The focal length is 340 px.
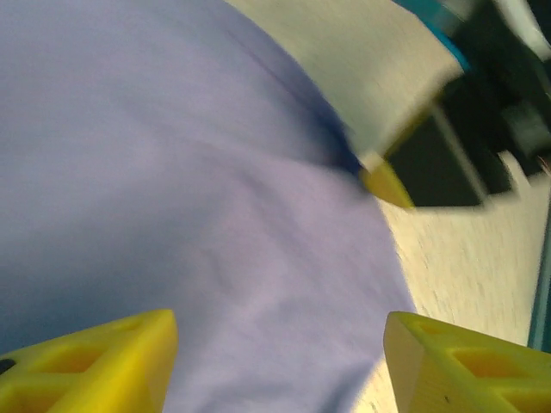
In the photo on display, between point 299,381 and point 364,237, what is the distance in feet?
0.358

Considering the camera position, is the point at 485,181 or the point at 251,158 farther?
the point at 251,158

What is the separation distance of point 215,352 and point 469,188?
0.148 meters

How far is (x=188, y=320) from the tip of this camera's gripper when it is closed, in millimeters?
89

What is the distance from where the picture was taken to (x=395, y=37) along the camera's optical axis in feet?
1.335

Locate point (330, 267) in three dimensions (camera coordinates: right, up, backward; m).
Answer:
(0.036, -0.040, -0.219)

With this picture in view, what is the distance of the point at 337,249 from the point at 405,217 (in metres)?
0.083

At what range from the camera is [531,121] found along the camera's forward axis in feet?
0.465

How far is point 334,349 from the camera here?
7.73 inches

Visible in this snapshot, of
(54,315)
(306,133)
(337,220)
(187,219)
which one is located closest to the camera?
(54,315)

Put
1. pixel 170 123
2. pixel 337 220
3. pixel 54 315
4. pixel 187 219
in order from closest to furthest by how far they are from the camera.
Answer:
pixel 54 315, pixel 187 219, pixel 170 123, pixel 337 220

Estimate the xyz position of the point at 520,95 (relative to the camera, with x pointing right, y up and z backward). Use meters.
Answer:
(0.104, 0.047, -0.140)

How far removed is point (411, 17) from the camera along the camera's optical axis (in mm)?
453

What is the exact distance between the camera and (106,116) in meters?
0.192

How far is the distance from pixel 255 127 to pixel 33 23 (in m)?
0.145

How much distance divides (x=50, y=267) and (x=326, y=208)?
0.539 feet

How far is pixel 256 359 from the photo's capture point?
6.85 inches

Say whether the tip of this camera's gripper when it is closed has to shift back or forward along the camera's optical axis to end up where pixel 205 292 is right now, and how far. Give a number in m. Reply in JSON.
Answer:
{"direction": "forward", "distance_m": 0.083}

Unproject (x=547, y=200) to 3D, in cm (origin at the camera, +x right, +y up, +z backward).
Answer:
(34.1, 0.6, -41.5)

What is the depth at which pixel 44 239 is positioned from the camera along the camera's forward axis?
0.153 meters

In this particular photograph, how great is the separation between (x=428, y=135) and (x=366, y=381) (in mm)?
144

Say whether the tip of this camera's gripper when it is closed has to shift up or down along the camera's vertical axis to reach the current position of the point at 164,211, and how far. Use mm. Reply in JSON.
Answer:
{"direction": "up", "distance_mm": 31}

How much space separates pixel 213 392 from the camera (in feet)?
0.518

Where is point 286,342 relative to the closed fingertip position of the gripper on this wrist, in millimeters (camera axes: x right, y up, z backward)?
(5, -41, -92)

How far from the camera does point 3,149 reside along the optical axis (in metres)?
0.161

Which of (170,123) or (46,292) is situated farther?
(170,123)

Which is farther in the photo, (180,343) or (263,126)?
(263,126)
